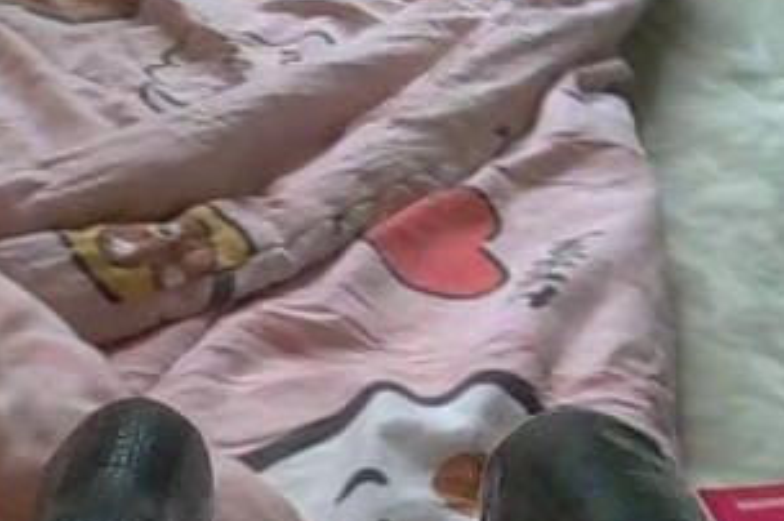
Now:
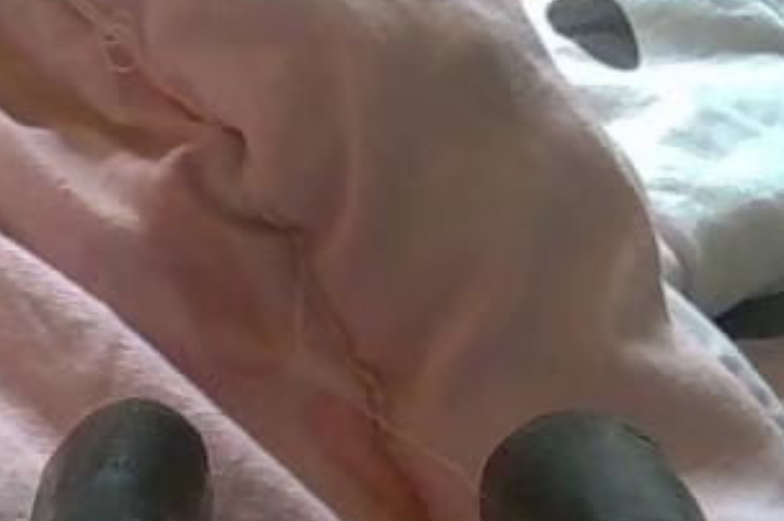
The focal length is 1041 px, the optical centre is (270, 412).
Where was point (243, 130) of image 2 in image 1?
out of view
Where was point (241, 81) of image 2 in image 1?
out of view
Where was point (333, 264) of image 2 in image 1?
out of view
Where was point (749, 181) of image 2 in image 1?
out of view
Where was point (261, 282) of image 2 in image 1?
out of view
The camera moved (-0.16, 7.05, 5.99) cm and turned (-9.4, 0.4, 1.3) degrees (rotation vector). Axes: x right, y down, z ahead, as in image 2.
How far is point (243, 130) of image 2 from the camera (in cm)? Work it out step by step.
Match in image 1: out of view, so can't triangulate
Depth by eye ≈ 12.9 cm
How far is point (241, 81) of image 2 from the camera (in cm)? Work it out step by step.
Match in image 1: out of view, so can't triangulate
Depth by eye ≈ 12.8 cm
